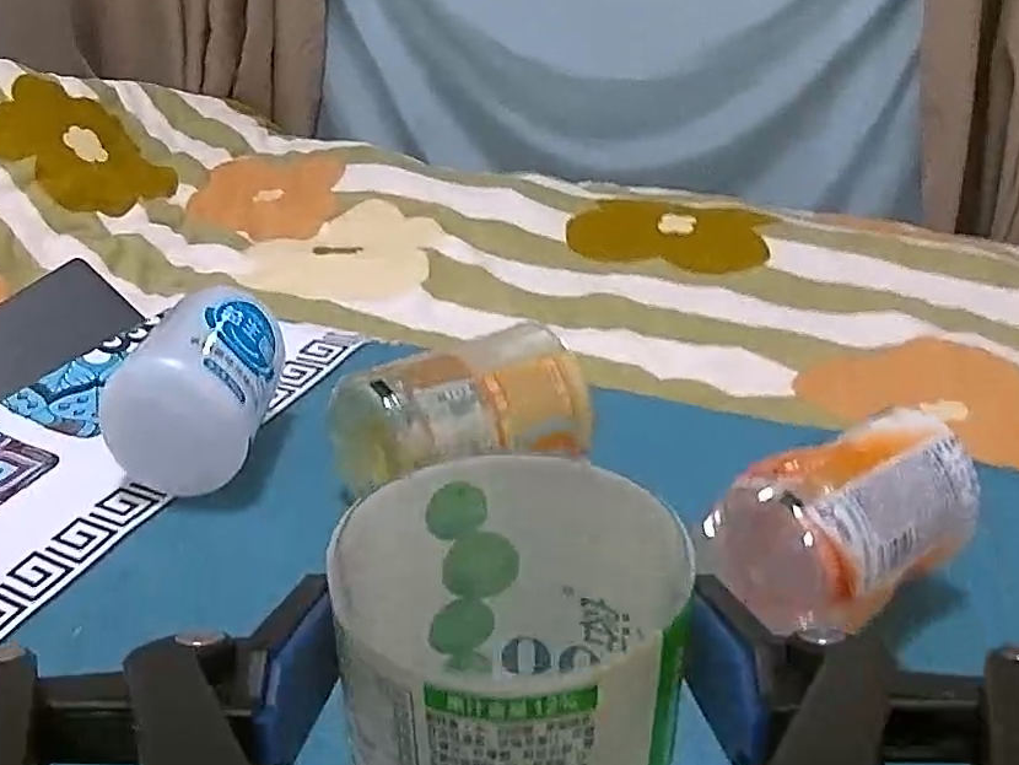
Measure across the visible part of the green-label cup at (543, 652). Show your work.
Actual size ≈ 4.6 cm
Opposite edges: (338, 652), (681, 652)
Size in pixels = 681 − 338 = 343 px
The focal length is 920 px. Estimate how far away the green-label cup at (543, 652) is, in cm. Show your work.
Distance = focal length × actual size ÷ size in pixels = 920 × 4.6 ÷ 343 = 12.3 cm
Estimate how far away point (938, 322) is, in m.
0.940
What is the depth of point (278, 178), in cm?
133.5
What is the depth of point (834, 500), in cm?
23.9
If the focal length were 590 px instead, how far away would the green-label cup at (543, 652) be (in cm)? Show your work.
Distance = focal length × actual size ÷ size in pixels = 590 × 4.6 ÷ 343 = 7.9 cm
